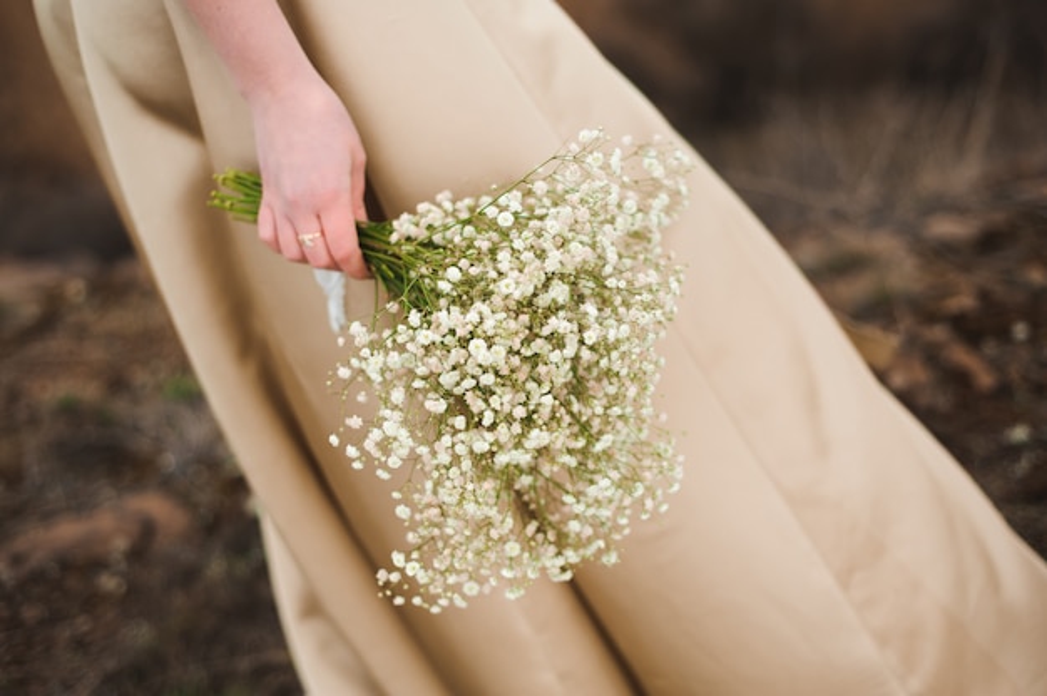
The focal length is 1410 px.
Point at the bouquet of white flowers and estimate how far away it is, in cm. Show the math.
Position in the image: (515, 368)
Endpoints: (455, 603), (586, 131)
Size in the image = √((586 − 455)² + (603 − 131)²) = 490 px
Real size ≈ 32.0 cm
Depth = focal length × real size ÷ size in the image = 1410 × 32.0 ÷ 490 = 92.1 cm
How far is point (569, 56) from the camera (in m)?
1.04
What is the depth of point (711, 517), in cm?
103.6
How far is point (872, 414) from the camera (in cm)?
114.0
